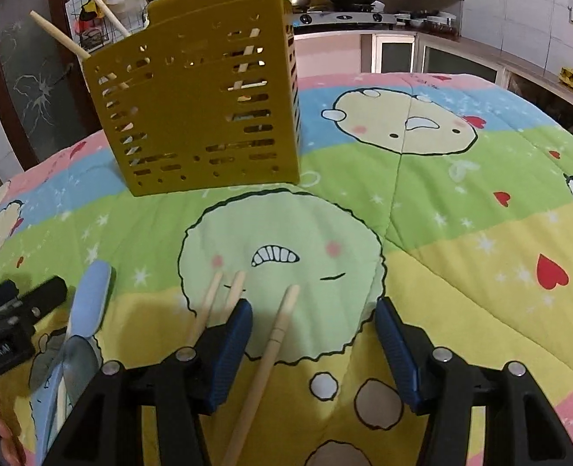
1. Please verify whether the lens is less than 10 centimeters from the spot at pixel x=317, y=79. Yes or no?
no
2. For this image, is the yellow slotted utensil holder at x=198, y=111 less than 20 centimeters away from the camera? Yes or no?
yes
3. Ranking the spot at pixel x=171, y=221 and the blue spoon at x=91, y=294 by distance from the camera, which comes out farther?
the spot at pixel x=171, y=221
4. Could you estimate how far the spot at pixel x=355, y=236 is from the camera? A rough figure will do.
around 15 centimeters
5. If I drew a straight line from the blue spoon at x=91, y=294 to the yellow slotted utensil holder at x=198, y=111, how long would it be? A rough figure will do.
around 14 centimeters
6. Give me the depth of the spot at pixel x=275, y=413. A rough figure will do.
around 9 centimeters
